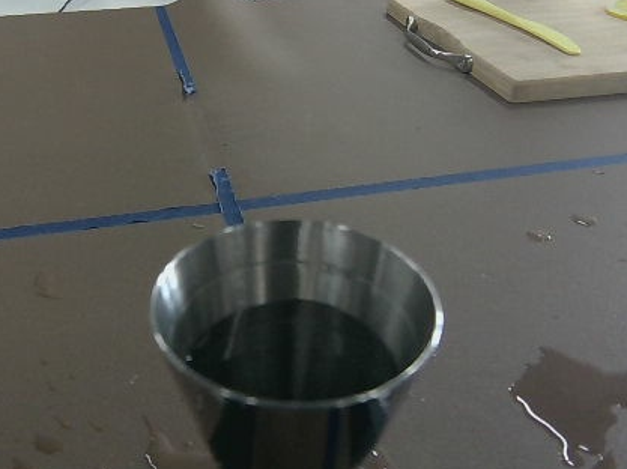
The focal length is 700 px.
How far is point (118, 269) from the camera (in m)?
0.317
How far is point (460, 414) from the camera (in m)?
0.241
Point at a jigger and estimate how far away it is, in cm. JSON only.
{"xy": [296, 328], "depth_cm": 16.8}
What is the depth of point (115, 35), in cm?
62.7
